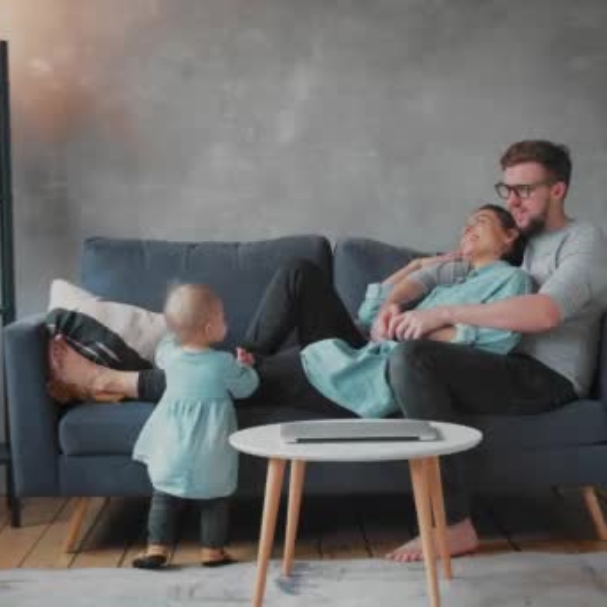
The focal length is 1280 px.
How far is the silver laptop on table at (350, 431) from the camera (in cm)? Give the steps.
Edges: (280, 432), (436, 429)
Actual size ≈ 32.9 cm
Size in pixels = √((436 − 280)² + (432 − 429)²) = 156 px
Depth = focal length × actual size ÷ size in pixels = 1280 × 32.9 ÷ 156 = 269.9 cm
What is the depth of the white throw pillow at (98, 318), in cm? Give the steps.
Edges: (48, 296), (165, 336)
Actual size ≈ 34.7 cm
Size in pixels = √((165 − 48)² + (336 − 296)²) = 124 px
Depth = focal length × actual size ÷ size in pixels = 1280 × 34.7 ÷ 124 = 358.2 cm
